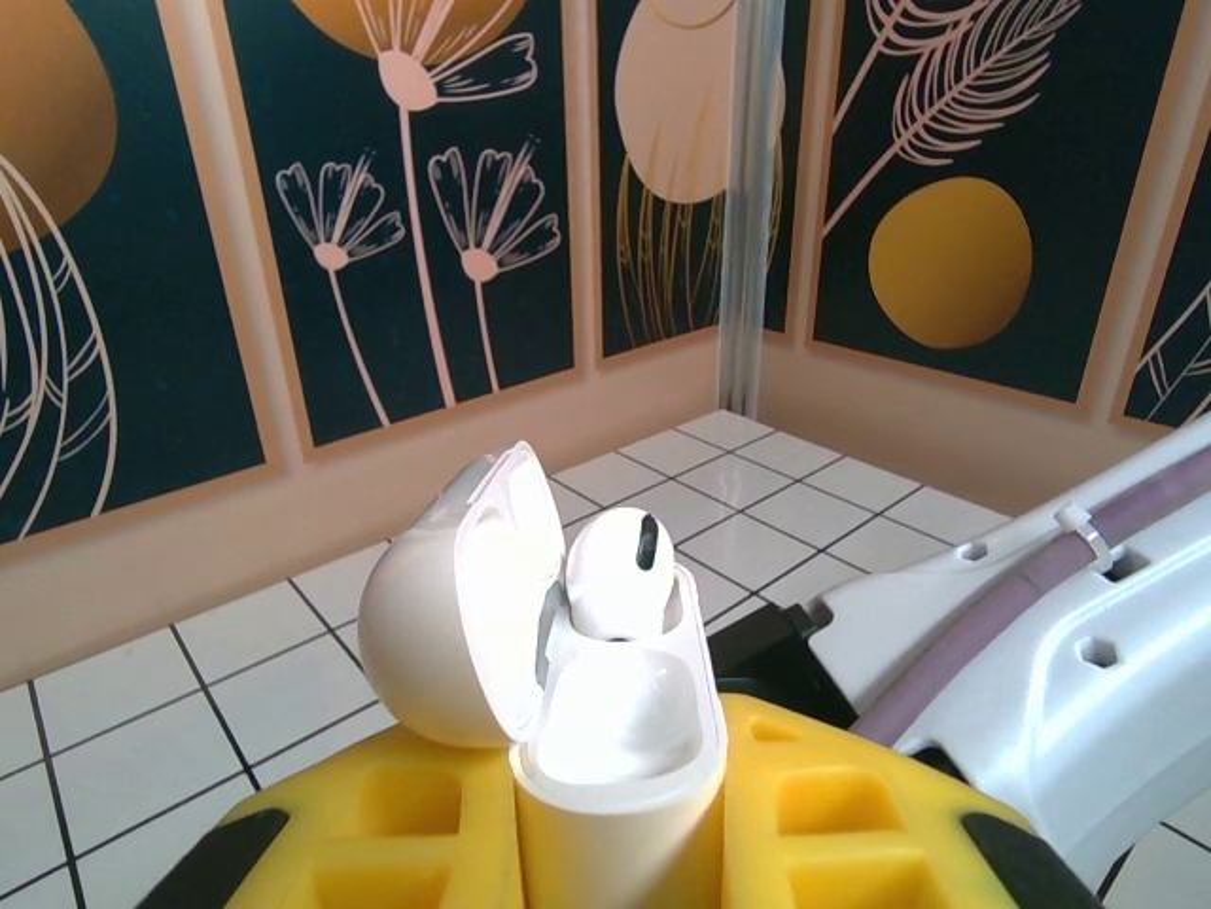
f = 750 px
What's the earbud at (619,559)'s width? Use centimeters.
Close to 1.5 centimeters.
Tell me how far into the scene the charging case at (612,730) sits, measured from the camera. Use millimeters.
Around 80 millimeters.
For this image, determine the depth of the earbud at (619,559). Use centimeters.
It's about 10.1 centimeters away.
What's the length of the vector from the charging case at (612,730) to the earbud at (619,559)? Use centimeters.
Roughly 2.6 centimeters.
